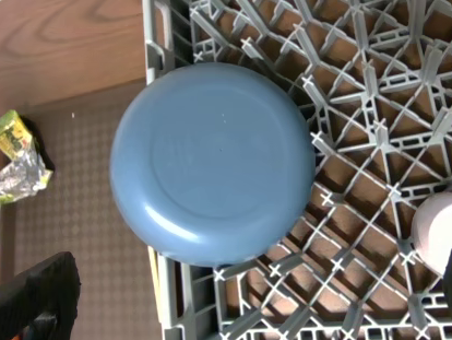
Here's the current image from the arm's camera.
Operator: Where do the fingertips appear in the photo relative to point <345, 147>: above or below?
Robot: In the photo, the fingertips are below point <345, 147>.
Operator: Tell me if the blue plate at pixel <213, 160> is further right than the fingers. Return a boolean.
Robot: false
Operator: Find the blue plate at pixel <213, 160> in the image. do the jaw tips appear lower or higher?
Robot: In the image, the jaw tips appear lower than the blue plate at pixel <213, 160>.
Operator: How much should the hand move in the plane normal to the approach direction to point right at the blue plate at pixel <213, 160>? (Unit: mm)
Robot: It's 45 mm left and 62 mm down in the gripper's frame.
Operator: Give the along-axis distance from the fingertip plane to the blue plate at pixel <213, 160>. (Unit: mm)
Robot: 202 mm more.
